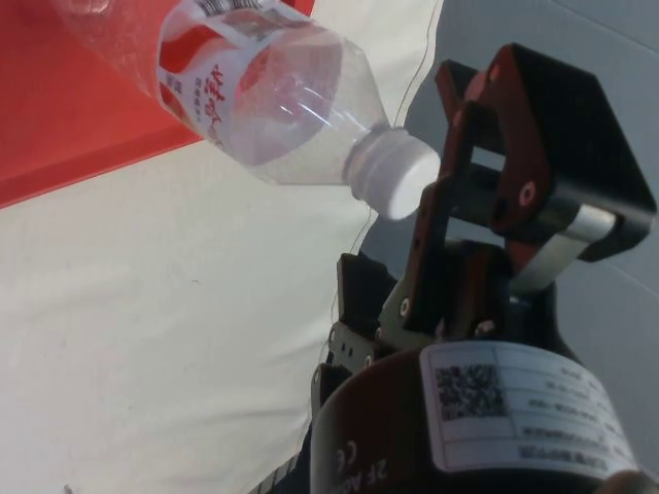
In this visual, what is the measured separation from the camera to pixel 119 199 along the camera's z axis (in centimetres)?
45.7

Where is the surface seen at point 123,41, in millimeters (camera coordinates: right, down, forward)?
(-95, -99, 288)

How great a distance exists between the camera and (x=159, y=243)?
0.52m

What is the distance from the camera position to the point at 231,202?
560 millimetres

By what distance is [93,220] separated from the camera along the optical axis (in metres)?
0.45

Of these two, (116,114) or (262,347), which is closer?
(116,114)

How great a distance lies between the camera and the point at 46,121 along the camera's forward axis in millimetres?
373

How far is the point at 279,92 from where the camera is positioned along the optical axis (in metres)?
0.24

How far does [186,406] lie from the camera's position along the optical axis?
28.87 inches

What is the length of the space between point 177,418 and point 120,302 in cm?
25.5

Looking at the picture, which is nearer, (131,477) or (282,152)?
(282,152)

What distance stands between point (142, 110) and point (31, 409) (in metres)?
0.28

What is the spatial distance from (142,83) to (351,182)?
121 millimetres

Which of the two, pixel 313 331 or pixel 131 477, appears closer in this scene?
pixel 131 477

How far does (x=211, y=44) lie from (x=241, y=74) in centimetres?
2.0

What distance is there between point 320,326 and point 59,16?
616 mm

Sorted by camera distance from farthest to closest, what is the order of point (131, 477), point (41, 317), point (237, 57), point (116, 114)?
point (131, 477) > point (41, 317) > point (116, 114) > point (237, 57)

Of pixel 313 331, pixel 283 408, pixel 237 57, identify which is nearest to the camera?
pixel 237 57

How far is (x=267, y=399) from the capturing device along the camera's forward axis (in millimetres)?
911

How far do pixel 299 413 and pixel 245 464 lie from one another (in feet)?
0.39

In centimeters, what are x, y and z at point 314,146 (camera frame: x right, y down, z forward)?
(-0.7, -4.3, 24.3)

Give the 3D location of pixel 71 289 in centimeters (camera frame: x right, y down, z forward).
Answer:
(-19.6, 2.4, 47.5)

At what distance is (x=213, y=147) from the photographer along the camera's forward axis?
0.50 m
